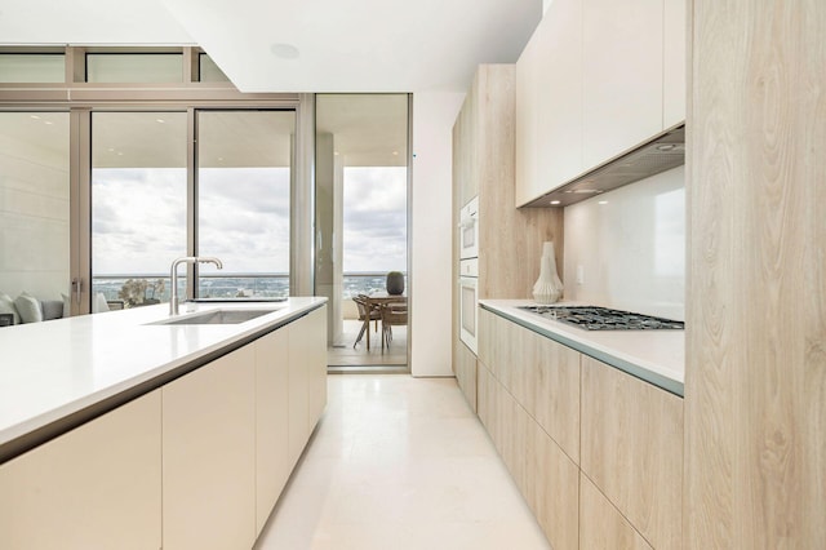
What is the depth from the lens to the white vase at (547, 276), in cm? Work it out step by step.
Opposite edges: (553, 242), (539, 303)
Physical span across the line of sight ≈ 38.3 cm
Span in the image = √((553 - 539)² + (303 - 242)²) = 63 px
Focal length ≈ 410 px
Depth = focal length × physical span / span in the image = 410 × 38.3 / 63 = 249.3 cm
